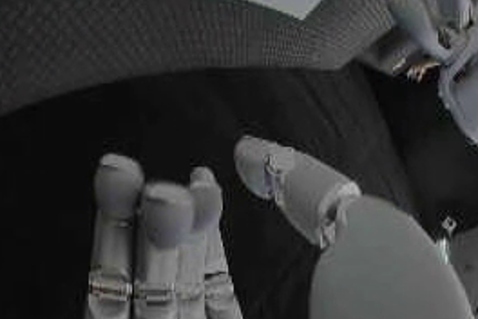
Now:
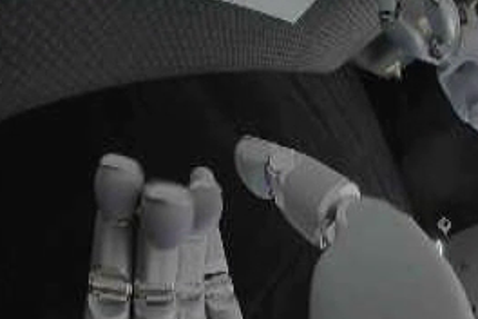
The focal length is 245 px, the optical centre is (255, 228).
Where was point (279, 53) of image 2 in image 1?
[287, 50]
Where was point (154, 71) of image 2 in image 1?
[165, 65]
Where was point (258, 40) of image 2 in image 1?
[267, 36]
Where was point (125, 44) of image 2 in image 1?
[138, 37]
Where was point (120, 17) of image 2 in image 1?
[133, 10]
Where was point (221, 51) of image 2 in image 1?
[231, 47]
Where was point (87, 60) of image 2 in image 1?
[100, 53]
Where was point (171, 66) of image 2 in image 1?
[181, 60]
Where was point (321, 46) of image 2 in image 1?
[328, 43]
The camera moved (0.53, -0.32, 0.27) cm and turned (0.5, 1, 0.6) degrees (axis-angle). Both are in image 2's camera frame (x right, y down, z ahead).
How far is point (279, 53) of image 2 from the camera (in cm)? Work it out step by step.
Same point in image 1: (287, 50)
Lens distortion: too large to triangulate
Estimated depth: about 37.8 cm
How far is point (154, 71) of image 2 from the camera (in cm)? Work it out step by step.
Same point in image 1: (165, 65)
Lens distortion: too large to triangulate
Estimated depth: about 23.6 cm
